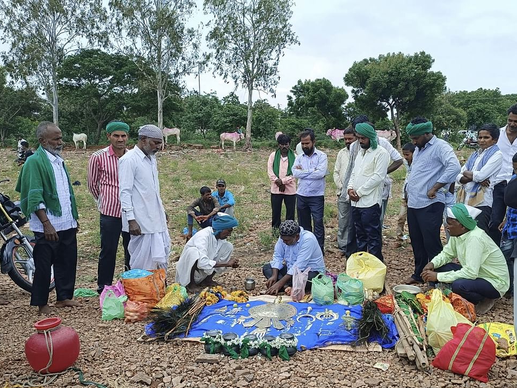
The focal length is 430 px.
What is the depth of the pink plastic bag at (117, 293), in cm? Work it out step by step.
Edges: (99, 299), (123, 286)
Physical span ≈ 27.8 cm
Apparent span = √((123 − 99)² + (299 − 286)²) = 27 px
Depth = focal length × physical span / apparent span = 430 × 27.8 / 27 = 442.7 cm
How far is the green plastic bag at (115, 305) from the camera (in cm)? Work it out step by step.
Edges: (110, 289), (110, 320)
Physical span ≈ 30.7 cm
Apparent span = 320 − 289 = 31 px
Depth = focal length × physical span / apparent span = 430 × 30.7 / 31 = 425.8 cm
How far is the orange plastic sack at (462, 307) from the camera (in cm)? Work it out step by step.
Edges: (448, 296), (476, 316)
Physical span ≈ 32.4 cm
Apparent span = √((476 − 448)² + (316 − 296)²) = 34 px
Depth = focal length × physical span / apparent span = 430 × 32.4 / 34 = 409.8 cm
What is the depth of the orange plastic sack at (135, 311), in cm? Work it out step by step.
Edges: (124, 309), (149, 309)
Physical span ≈ 24.8 cm
Apparent span = 149 − 124 = 25 px
Depth = focal length × physical span / apparent span = 430 × 24.8 / 25 = 426.6 cm
